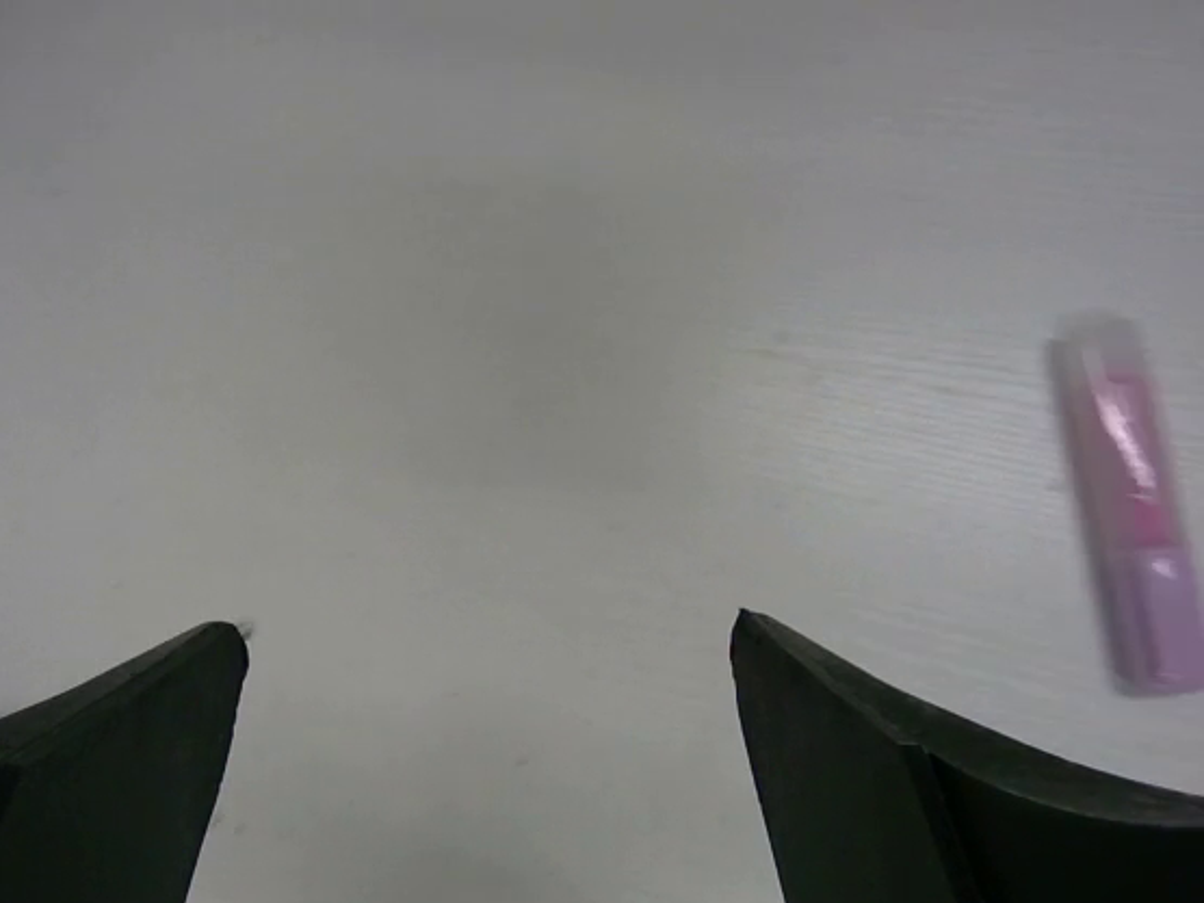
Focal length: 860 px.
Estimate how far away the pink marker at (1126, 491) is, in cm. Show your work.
True size ≈ 12.1 cm
Edges: (1089, 320), (1171, 692)
Size in the image = √((1171 − 1089)² + (692 − 320)²) = 381 px
Depth = focal length × true size ÷ size in the image = 860 × 12.1 ÷ 381 = 27.3 cm
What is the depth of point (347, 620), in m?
0.33
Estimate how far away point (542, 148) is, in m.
0.33
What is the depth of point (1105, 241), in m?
0.28
